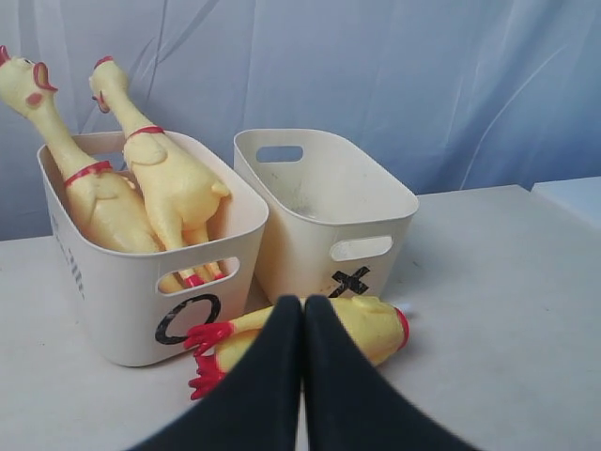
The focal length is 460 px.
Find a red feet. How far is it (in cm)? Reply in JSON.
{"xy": [205, 335], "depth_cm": 42.8}
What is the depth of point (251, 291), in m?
0.567
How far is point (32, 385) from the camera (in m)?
0.410
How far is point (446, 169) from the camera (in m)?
1.067
